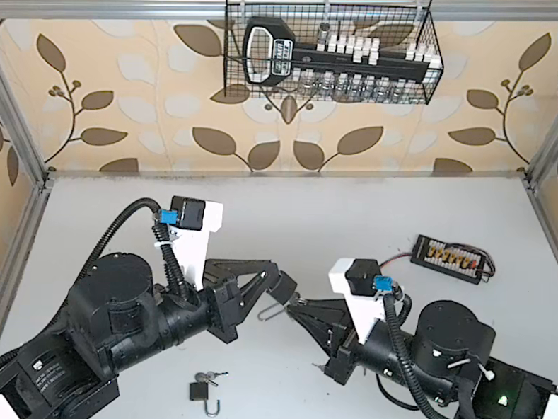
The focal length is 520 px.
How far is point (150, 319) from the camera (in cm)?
47.2
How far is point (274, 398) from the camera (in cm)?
89.0
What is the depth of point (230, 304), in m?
0.51
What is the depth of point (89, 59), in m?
1.04
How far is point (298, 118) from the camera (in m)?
1.15
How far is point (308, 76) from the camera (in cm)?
88.9
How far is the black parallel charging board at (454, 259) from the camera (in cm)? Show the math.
Edges: (413, 245), (495, 273)
Real size ≈ 16.8 cm
Apparent size = sqrt((495 - 413)^2 + (273 - 245)^2) = 87 px
Depth = focal length * real size / apparent size = 520 * 16.8 / 87 = 100.4 cm
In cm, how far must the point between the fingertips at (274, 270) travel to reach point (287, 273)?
1.9
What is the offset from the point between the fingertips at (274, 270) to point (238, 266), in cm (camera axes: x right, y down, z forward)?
-4.0, -0.7, -3.5
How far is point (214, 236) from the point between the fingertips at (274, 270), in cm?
9.7
